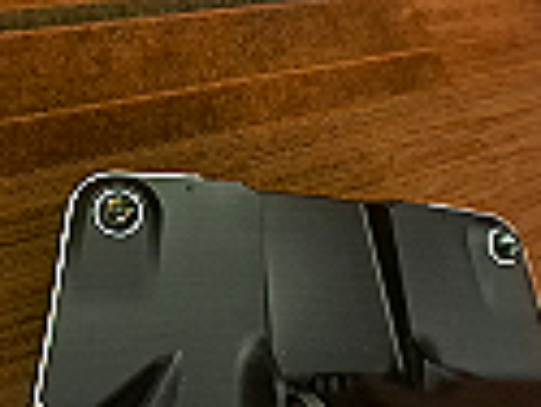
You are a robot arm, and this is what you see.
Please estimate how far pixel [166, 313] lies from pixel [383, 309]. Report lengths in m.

0.286 m

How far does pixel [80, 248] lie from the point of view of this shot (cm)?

40.5 cm

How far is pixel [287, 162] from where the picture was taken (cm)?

84.1 cm

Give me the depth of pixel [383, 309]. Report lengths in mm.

532 mm

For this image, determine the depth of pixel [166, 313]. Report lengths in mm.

410 mm

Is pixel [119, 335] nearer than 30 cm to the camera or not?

no

